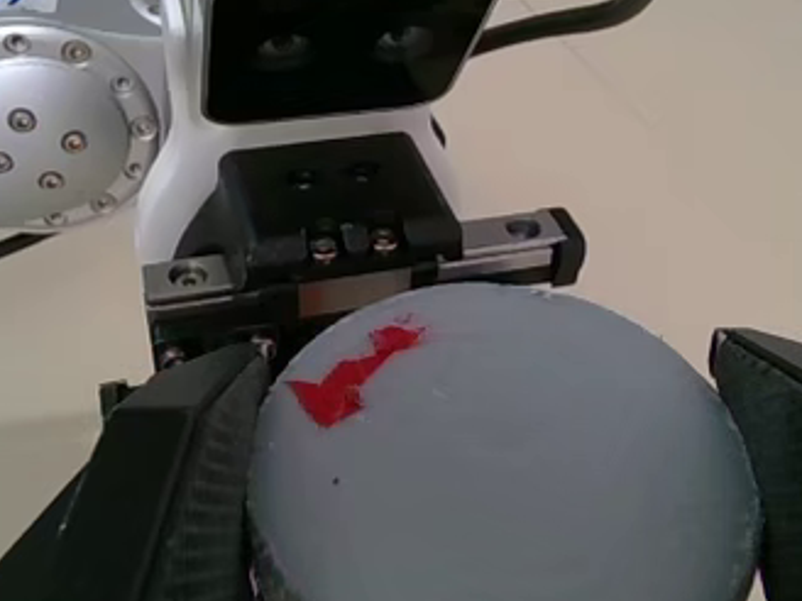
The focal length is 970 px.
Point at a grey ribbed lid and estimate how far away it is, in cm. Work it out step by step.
Position in the image: (492, 482)
Edges: (253, 515), (756, 515)
Size in pixels = 756 - 253 = 503 px
True size ~ 4.5 cm
Distance = focal length * true size / size in pixels = 970 * 4.5 / 503 = 8.7 cm
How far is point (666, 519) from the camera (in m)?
0.09
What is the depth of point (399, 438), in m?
0.09
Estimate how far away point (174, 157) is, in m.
0.19
